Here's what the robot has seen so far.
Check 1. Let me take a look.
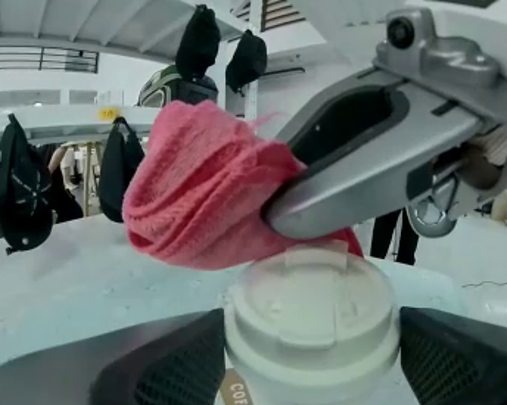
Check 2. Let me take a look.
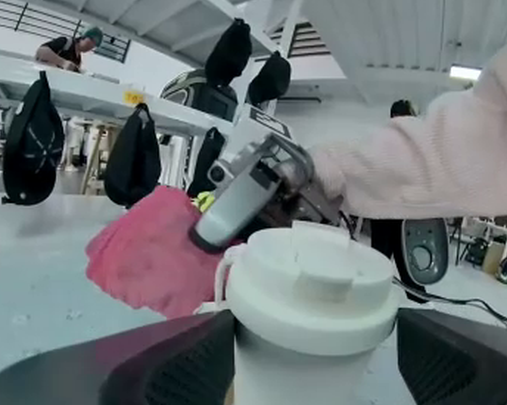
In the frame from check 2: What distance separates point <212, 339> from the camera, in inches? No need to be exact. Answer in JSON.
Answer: {"result_in": 3}
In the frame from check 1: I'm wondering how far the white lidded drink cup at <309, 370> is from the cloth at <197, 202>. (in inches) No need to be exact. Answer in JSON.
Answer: {"result_in": 3}
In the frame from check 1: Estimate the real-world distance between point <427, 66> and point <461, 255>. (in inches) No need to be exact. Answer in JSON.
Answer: {"result_in": 96}
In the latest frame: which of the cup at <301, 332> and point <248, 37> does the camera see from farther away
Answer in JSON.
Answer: {"result": "point <248, 37>"}
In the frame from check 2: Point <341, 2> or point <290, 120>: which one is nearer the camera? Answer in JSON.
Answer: {"result": "point <341, 2>"}
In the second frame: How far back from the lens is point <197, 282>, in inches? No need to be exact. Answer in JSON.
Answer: {"result_in": 5}
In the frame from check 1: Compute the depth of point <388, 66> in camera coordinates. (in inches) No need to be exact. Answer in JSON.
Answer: {"result_in": 5}
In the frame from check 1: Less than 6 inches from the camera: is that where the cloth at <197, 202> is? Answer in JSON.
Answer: {"result": true}
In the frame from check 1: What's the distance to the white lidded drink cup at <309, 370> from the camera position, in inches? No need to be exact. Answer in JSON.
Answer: {"result_in": 2}
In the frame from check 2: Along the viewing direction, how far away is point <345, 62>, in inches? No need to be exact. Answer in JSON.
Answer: {"result_in": 109}
